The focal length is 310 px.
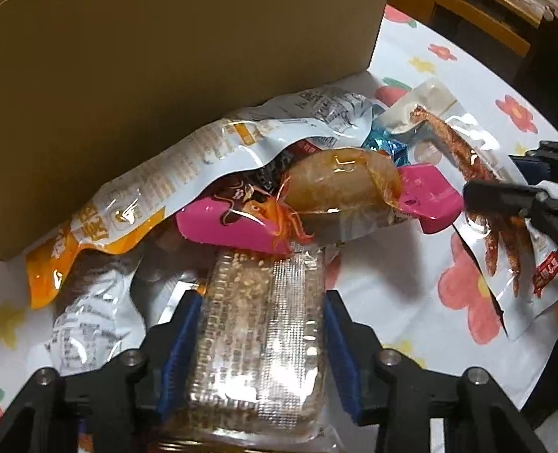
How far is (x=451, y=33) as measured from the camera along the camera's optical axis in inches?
42.35

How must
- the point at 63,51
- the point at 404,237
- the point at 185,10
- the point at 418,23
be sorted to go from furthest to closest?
the point at 418,23 → the point at 404,237 → the point at 185,10 → the point at 63,51

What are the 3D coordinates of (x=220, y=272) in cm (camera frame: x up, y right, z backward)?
(-1.6, -2.0, -10.6)

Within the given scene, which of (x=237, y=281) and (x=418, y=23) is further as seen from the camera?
(x=418, y=23)

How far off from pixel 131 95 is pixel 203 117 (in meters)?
0.051

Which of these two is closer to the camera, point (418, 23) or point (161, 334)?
point (161, 334)

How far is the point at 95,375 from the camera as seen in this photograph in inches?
2.36

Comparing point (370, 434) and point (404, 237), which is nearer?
point (370, 434)

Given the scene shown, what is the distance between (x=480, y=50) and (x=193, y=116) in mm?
1479

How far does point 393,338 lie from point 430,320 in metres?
0.022

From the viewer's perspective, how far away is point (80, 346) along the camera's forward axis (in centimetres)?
9.2

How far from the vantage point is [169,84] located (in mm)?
135

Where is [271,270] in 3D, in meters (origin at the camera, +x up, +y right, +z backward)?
(-0.015, -0.003, -0.108)

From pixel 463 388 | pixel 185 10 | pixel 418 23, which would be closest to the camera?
pixel 463 388

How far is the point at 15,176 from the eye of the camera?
108mm

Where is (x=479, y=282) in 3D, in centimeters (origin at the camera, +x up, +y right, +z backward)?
(-3.1, 11.1, -14.3)

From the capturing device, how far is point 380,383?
66mm

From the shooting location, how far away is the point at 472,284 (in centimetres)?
14.2

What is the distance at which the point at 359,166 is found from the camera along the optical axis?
0.371 ft

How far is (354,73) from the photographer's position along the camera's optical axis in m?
0.225

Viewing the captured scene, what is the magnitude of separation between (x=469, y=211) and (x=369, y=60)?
0.522 feet

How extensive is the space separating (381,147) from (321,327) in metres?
0.108

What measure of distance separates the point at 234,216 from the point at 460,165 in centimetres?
12.8
